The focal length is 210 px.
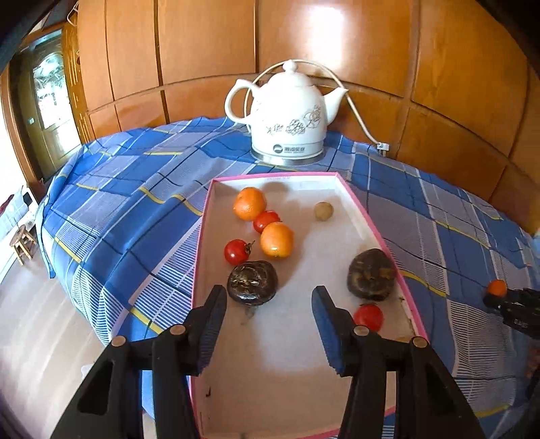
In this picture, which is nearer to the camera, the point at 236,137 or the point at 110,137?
the point at 236,137

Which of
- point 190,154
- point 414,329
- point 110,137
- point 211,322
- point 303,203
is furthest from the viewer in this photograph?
point 110,137

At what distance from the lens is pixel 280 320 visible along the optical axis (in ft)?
0.569

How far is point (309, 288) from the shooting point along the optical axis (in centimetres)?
19.6

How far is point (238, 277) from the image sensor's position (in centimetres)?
17.7

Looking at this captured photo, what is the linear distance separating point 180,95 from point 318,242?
68.2 centimetres

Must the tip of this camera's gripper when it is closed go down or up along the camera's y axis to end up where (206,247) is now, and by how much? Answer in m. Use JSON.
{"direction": "up", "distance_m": 0.022}

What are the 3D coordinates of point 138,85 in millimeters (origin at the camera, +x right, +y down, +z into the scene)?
(-516, -598, 541)

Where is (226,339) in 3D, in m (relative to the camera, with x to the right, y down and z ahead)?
(-0.036, 0.089, 0.160)

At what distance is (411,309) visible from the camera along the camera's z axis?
0.480 ft

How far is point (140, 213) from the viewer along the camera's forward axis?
27.3 centimetres

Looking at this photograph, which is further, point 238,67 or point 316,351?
point 238,67

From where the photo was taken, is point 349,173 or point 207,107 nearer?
point 349,173

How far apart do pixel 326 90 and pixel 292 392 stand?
0.574 meters

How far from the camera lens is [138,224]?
0.262 metres

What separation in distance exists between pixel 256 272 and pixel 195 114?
0.652 m

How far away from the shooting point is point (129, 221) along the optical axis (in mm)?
257

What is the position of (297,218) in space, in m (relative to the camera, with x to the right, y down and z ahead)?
(0.037, -0.022, 0.264)

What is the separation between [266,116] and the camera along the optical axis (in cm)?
31.9

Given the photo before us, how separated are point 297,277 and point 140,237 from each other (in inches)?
7.26

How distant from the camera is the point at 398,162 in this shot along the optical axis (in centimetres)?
42.6

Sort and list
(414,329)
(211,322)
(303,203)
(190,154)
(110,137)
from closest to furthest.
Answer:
(211,322) → (414,329) → (303,203) → (190,154) → (110,137)

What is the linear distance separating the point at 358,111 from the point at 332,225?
36.5cm

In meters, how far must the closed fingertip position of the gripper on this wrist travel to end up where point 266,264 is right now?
0.058

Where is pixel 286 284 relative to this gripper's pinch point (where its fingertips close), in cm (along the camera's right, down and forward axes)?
(1.8, 1.3, 6.9)

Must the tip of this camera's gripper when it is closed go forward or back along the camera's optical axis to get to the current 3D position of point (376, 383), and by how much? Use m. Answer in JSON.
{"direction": "back", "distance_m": 0.085}

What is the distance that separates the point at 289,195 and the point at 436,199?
0.326 metres
